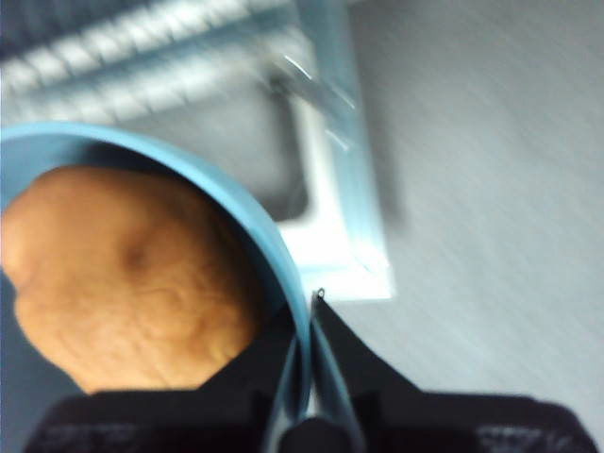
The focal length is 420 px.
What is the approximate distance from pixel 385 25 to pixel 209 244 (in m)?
0.198

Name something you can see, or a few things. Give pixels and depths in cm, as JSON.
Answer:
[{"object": "orange-brown potato", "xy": [132, 274], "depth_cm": 11.2}]

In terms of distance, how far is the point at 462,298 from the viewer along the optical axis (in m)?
0.267

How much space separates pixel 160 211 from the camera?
11.9cm

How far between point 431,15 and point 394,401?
246 mm

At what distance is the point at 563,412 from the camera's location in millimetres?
57

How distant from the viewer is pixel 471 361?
27.1cm

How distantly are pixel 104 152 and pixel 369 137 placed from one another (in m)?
0.176

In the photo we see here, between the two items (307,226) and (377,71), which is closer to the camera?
(377,71)

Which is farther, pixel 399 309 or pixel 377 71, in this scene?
pixel 399 309

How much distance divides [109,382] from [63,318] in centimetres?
2.0

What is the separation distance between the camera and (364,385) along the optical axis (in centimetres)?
8.1

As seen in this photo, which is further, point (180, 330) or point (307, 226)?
point (307, 226)

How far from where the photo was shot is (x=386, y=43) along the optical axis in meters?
0.258

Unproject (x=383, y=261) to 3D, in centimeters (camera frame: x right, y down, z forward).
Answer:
(4.9, 2.4, 28.0)

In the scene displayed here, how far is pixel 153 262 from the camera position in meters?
0.115

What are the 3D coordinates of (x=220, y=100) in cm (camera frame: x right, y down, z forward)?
(-6.3, -8.8, 30.0)

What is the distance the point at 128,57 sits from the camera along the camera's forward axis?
0.275 metres
